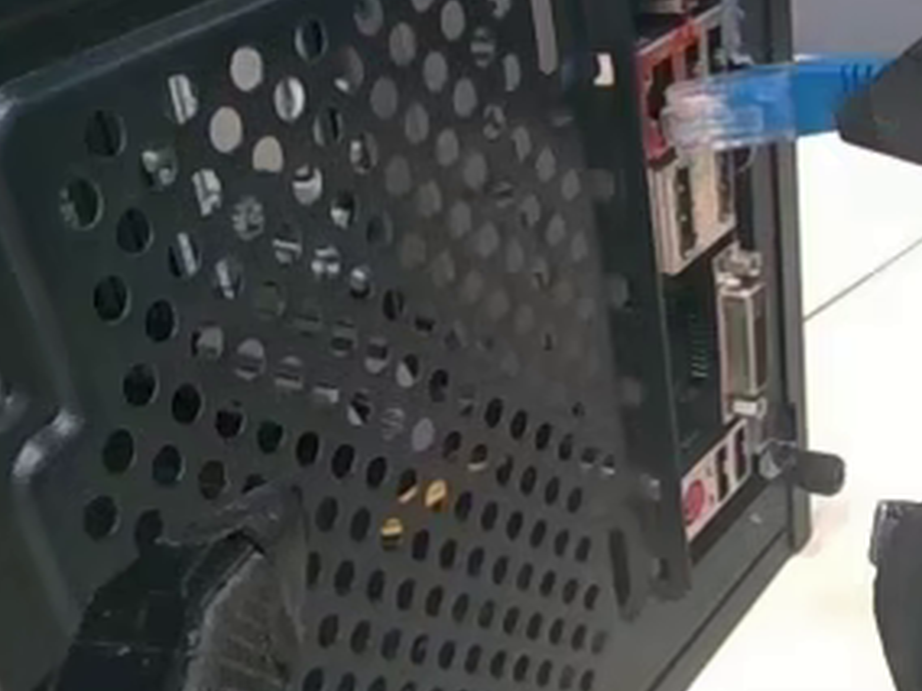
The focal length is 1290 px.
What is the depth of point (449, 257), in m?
0.181
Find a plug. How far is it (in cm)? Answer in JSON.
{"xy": [748, 105], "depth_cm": 21.0}
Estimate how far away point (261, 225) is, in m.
0.150
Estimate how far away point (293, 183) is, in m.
0.154
